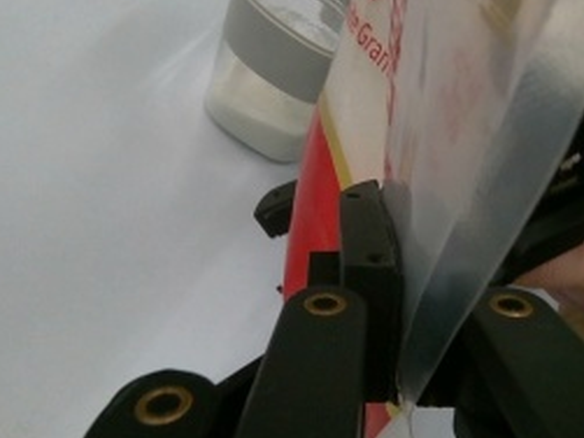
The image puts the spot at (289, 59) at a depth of 0.231 meters.
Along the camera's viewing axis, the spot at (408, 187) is 0.087 meters out.
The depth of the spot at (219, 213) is 0.291 meters.
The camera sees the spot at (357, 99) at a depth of 0.134 meters.
